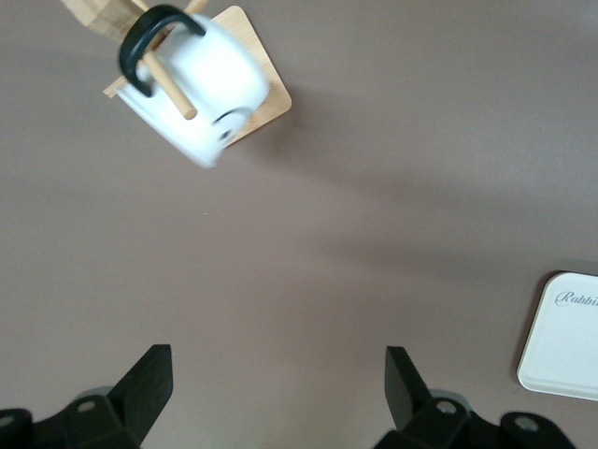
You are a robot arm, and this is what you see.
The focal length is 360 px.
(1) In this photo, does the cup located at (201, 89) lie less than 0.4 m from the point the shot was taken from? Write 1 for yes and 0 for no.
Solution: 1
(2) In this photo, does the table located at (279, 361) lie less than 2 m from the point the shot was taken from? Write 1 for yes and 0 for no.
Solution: 1
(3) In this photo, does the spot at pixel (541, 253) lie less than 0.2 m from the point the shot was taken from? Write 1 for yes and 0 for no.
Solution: 0
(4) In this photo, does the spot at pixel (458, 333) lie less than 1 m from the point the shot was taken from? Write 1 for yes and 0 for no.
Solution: 1
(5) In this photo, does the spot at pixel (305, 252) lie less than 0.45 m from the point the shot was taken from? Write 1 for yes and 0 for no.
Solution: 0
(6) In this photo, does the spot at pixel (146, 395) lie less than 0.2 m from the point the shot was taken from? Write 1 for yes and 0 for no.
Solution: 1
